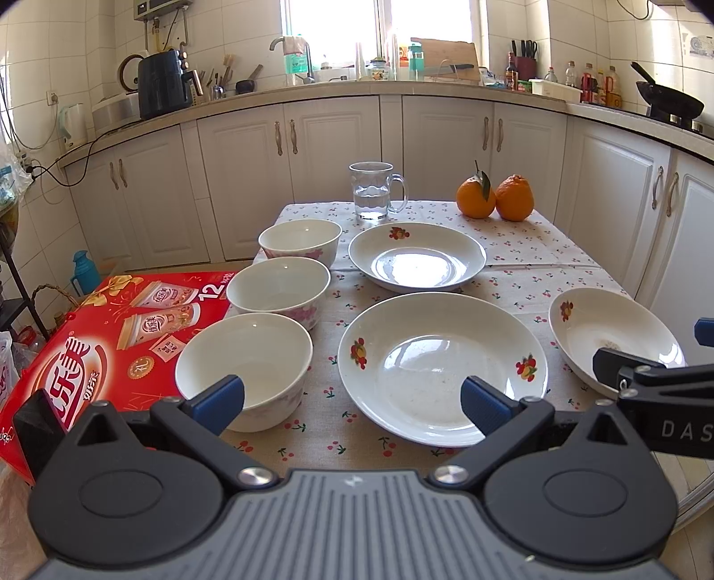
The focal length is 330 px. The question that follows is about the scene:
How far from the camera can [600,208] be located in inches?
39.02

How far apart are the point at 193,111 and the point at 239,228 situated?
563mm

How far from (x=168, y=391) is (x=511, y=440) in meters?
0.344

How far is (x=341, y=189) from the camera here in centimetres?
130.6

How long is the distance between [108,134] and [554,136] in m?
2.001

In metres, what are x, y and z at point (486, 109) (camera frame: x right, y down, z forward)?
(0.528, -0.761, 1.092)

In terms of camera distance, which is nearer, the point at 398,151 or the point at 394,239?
the point at 394,239

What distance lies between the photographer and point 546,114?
1.072 metres

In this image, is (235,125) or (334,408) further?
(235,125)

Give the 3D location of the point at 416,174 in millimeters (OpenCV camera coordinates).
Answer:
(254, -509, 1268)

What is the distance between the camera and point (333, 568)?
0.122ft

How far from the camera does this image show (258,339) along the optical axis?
0.924 feet

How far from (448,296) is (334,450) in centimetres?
19.2

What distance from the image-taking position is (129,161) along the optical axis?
1164 mm

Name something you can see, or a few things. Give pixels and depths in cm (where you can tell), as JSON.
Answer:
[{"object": "red box", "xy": [89, 352], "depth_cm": 36.2}, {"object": "glass mug", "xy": [375, 191]}, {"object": "cherry-print tablecloth", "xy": [526, 285], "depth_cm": 40.5}]

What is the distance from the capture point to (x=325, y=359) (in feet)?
1.024

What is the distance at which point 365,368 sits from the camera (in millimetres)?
285

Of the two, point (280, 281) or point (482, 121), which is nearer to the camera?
point (280, 281)
